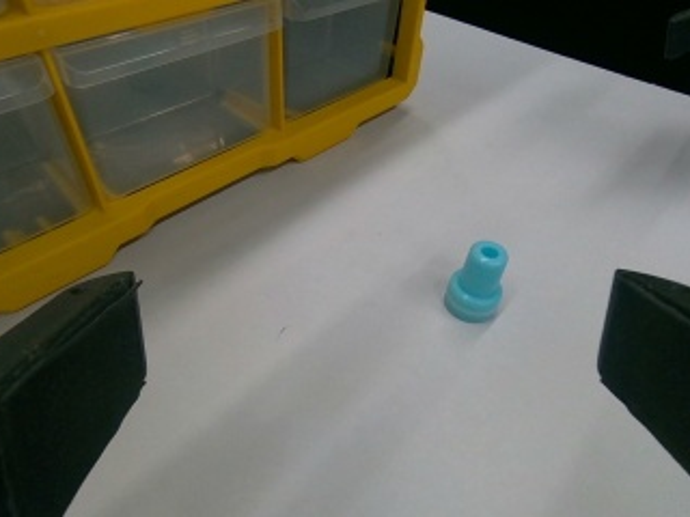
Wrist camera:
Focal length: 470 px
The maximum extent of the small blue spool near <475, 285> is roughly 1.6 inches.
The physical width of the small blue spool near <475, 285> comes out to 0.9 inches.
